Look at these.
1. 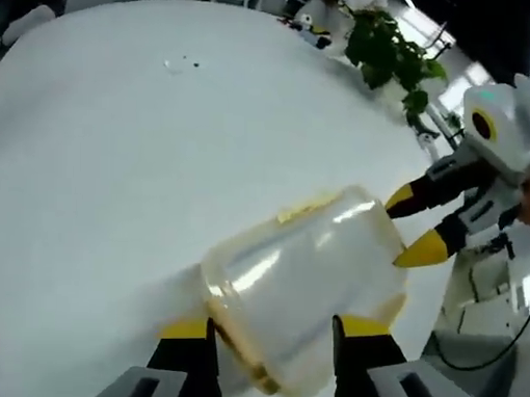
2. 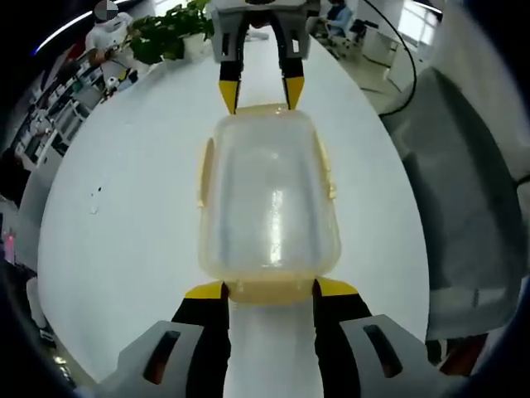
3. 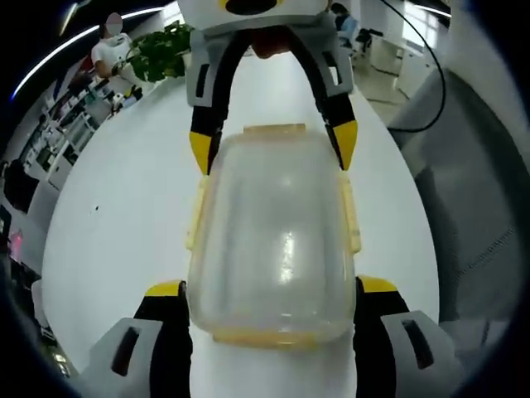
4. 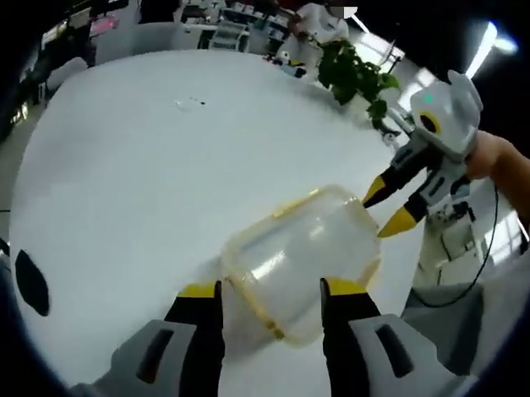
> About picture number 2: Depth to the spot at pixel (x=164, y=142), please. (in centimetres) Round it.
27
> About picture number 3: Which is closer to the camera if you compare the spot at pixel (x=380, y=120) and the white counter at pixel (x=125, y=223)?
white counter at pixel (x=125, y=223)
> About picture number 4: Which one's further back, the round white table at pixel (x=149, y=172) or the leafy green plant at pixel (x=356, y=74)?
leafy green plant
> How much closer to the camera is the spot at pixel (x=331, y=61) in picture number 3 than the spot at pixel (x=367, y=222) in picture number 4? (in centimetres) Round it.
11
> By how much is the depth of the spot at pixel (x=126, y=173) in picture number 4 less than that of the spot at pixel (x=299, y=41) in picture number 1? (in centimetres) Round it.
43
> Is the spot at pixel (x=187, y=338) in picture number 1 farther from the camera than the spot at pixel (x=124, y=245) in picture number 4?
No.
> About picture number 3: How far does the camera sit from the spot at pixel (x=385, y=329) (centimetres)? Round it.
6
